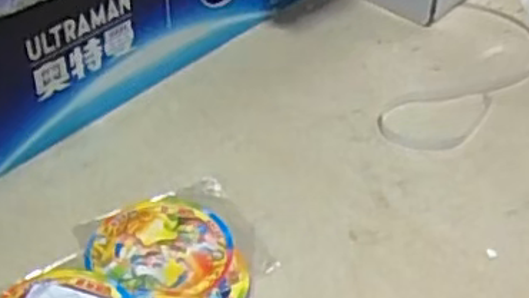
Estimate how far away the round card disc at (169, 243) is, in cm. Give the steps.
Endpoints: (84, 247), (237, 247)
Physical span ≈ 10.2 cm
Span in the image = 237 - 84 = 153 px
Focal length ≈ 800 px
Distance = focal length · physical span / span in the image = 800 · 10.2 / 153 = 53.3 cm
